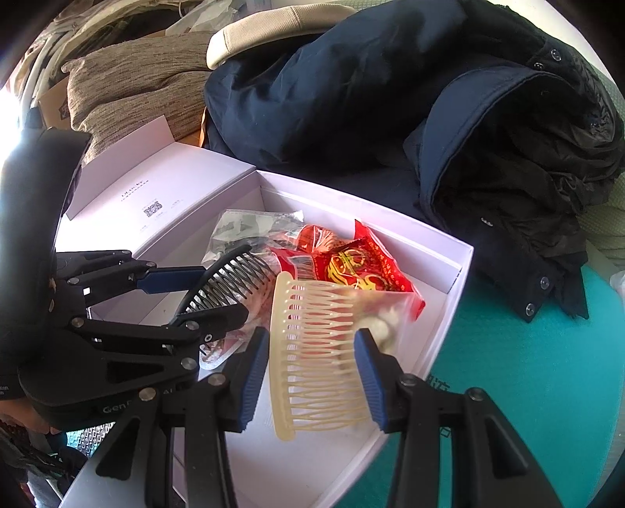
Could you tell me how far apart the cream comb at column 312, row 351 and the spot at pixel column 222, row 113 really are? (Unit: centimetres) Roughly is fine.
26 cm.
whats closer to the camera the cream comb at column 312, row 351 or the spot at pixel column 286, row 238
The cream comb at column 312, row 351.
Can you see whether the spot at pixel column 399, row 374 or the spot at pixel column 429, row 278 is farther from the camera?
The spot at pixel column 429, row 278.
